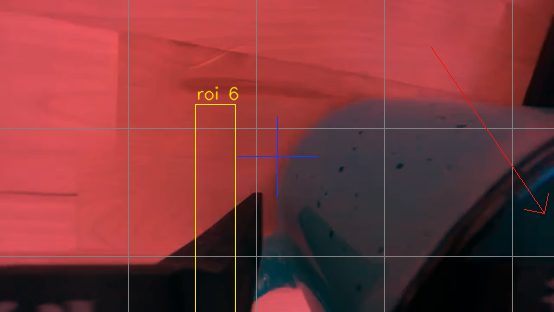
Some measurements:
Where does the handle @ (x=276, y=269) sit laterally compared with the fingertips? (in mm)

Left by 11 millimeters

